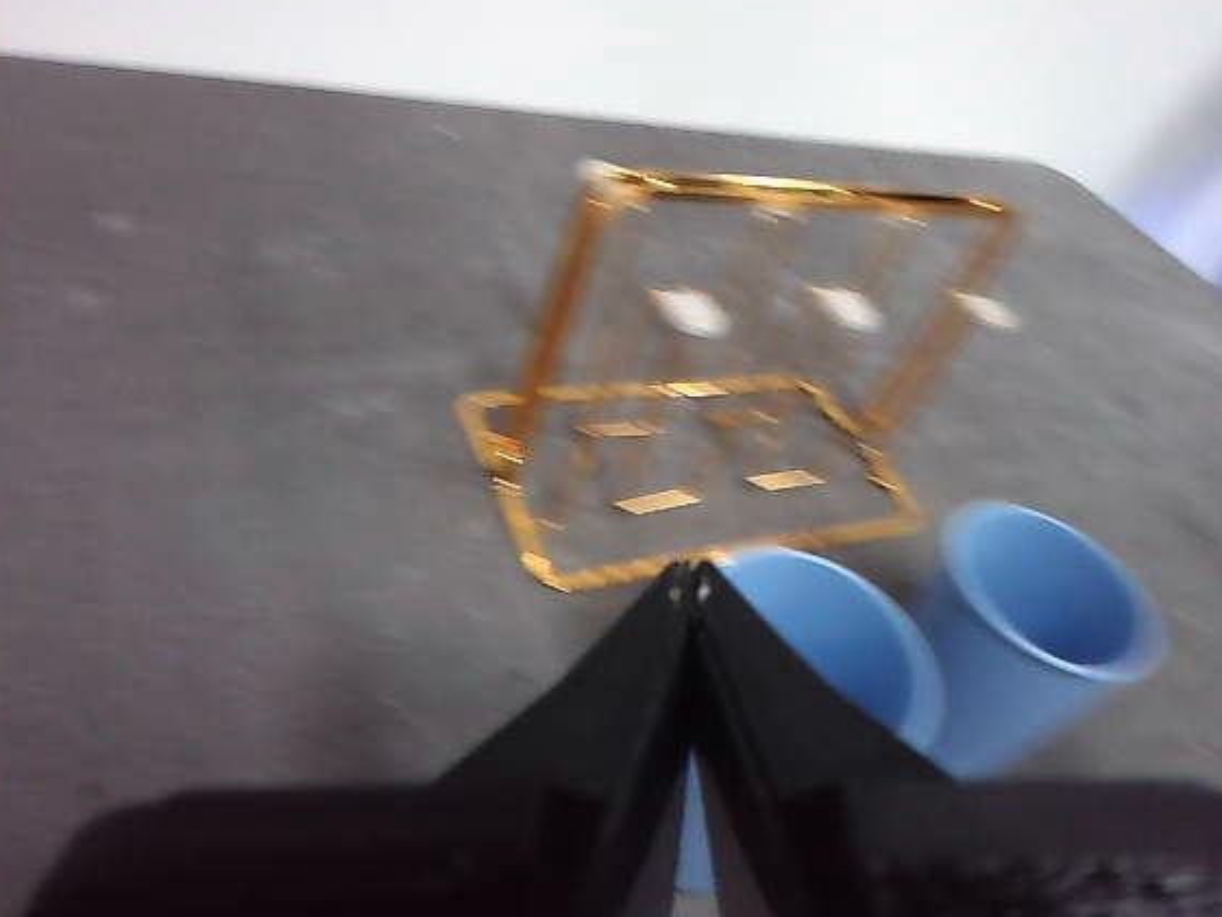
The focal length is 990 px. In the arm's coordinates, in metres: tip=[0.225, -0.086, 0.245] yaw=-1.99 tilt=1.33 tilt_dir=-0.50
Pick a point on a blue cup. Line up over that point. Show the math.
Blue cup: at (1033, 617)
Spot straight below the gripper: below the image
Gap right in the image ~ 0.208 m
Gap up in the image ~ 0.199 m
Image right, in the arm's axes = (cos(yaw), sin(yaw)) = (cos(-1.99), sin(-1.99)) = (-0.407, -0.913)
Image up, in the arm's axes = (-sin(yaw), cos(yaw)) = (0.913, -0.407)
Move = gap right * image right + gap up * image up = 0.208 * (-0.407, -0.913) + 0.199 * (0.913, -0.407) = (0.097, -0.271) m
Goal = tip + move = (0.225, -0.086) + (0.097, -0.271) = (0.322, -0.357) m
Length of the move = sqrt(0.097**2 + (-0.271)**2) = 0.288 m
Already lined up (within 0.02 m)? 0.288 >= 0.02, so no
